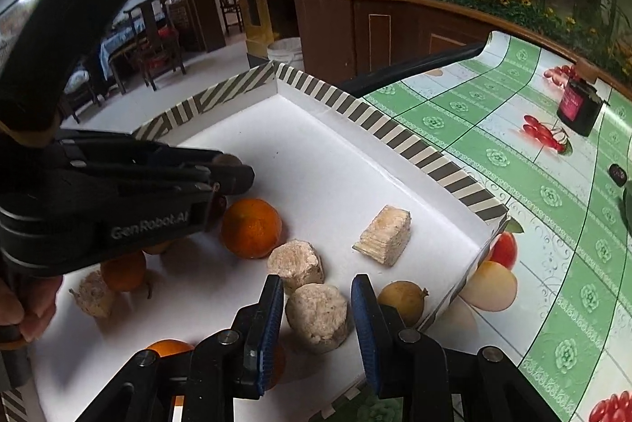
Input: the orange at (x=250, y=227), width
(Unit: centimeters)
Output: 3.3 centimeters
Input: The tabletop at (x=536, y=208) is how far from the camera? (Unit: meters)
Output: 0.158 meters
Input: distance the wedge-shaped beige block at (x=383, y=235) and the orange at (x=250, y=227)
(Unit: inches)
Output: 2.6 inches
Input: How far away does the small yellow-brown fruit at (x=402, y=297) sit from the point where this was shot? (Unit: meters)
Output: 0.115 meters
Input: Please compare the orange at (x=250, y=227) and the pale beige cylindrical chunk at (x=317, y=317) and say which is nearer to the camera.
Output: the pale beige cylindrical chunk
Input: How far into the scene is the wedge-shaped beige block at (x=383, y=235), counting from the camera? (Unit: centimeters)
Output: 12.9 centimeters
